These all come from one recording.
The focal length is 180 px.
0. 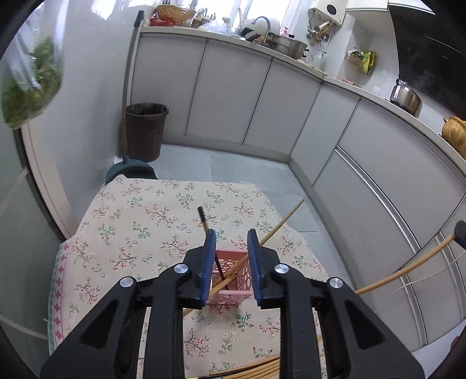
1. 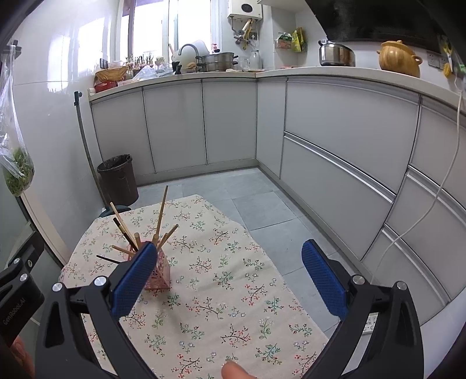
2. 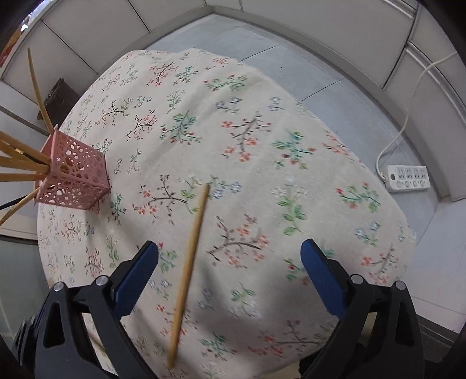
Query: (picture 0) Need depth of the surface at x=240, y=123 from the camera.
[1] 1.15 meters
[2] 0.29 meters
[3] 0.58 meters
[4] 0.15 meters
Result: [1] 1.15 meters
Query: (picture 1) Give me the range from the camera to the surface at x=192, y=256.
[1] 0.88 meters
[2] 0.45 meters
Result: [2] 0.45 meters
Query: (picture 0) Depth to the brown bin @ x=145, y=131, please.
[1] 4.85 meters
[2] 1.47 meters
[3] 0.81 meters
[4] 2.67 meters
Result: [3] 0.81 meters
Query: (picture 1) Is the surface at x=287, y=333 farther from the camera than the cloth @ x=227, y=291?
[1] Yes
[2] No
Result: [2] No
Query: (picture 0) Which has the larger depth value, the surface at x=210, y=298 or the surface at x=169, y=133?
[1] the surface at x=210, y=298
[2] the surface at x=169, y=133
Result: [2] the surface at x=169, y=133
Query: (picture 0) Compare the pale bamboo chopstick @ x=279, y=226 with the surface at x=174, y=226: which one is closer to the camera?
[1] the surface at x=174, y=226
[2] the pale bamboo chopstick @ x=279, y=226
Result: [2] the pale bamboo chopstick @ x=279, y=226
